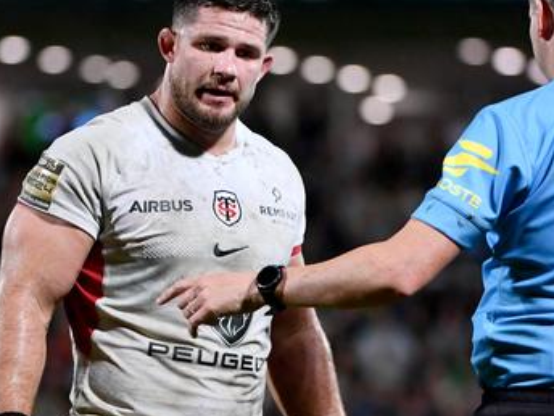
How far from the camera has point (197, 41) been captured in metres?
4.73

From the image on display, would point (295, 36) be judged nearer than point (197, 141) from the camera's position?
No

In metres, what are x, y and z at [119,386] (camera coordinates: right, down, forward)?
(-0.39, 0.44, 4.54)

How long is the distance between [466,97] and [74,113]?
6079mm

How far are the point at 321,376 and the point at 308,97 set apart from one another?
22.9m

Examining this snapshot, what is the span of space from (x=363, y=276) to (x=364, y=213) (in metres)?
17.8

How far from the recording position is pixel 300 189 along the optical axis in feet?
16.3

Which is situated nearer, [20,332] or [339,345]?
[20,332]

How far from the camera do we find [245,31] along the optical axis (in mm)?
4747

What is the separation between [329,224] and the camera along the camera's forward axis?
68.4 feet

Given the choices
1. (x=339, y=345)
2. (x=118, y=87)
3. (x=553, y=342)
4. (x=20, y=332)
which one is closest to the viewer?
(x=553, y=342)

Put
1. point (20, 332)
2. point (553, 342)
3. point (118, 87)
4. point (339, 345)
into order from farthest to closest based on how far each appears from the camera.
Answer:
point (118, 87)
point (339, 345)
point (20, 332)
point (553, 342)

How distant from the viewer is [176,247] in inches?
181

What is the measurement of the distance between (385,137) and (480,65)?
1.75 m

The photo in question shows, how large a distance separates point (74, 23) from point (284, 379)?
646 inches

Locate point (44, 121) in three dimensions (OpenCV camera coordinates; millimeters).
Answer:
(-3662, -1355, 28797)

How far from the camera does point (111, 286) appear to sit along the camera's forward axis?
15.1 ft

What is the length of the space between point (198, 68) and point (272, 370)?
0.90 m

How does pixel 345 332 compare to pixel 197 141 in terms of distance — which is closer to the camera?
pixel 197 141

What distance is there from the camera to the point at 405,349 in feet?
60.8

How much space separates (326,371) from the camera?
5.02 m

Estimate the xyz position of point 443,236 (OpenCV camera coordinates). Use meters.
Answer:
(0.33, 0.06, 3.62)

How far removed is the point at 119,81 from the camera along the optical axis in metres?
27.8
